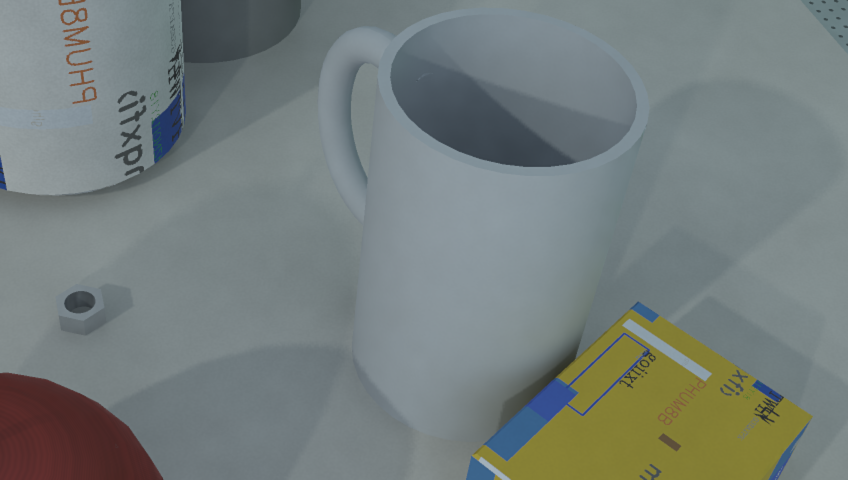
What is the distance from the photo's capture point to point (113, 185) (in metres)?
0.383

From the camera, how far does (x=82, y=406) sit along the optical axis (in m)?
0.244

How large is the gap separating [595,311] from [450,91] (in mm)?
93

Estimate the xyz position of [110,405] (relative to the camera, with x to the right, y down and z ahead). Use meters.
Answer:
(-0.086, 0.045, 0.321)

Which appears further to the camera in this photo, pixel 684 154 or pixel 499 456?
pixel 684 154

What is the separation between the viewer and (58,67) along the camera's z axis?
0.336m

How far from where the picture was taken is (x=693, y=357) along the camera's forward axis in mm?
313

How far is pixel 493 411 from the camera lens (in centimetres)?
31.6

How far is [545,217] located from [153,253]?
0.488ft

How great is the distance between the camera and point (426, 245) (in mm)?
279

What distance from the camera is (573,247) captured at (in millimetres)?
278

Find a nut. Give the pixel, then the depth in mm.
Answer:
[81,300], 343 mm

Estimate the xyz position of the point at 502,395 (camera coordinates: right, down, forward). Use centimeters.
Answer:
(2.1, 4.2, 31.2)

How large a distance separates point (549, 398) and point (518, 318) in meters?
0.024

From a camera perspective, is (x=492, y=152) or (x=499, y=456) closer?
(x=499, y=456)

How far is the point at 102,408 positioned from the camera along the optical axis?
0.833 feet

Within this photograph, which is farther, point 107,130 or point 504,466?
point 107,130

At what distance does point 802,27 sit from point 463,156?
29.1cm
